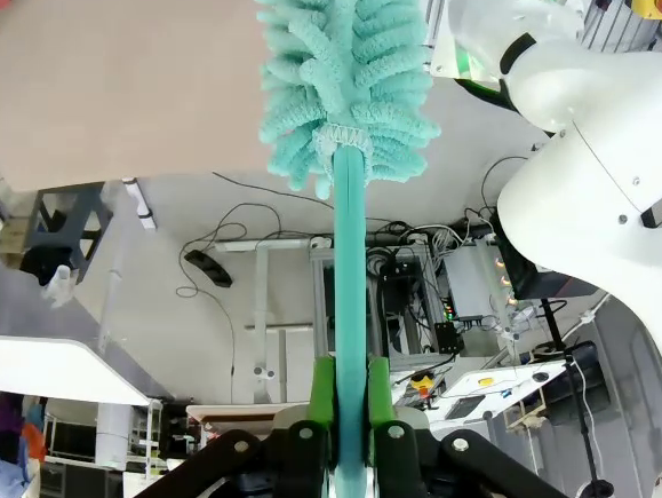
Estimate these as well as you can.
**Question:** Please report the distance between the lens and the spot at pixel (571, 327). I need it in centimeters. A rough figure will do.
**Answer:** That's 335 cm.

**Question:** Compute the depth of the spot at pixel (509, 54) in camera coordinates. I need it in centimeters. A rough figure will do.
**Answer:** Looks like 39 cm.

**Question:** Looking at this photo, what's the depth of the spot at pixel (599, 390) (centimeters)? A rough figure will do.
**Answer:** Its depth is about 222 cm.

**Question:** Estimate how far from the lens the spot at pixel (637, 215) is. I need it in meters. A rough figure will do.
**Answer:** About 0.29 m from the camera.

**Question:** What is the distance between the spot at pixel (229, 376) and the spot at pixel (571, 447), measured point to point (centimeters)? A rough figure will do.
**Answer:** Around 359 cm, point to point.

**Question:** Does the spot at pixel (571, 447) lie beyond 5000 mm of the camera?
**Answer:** no

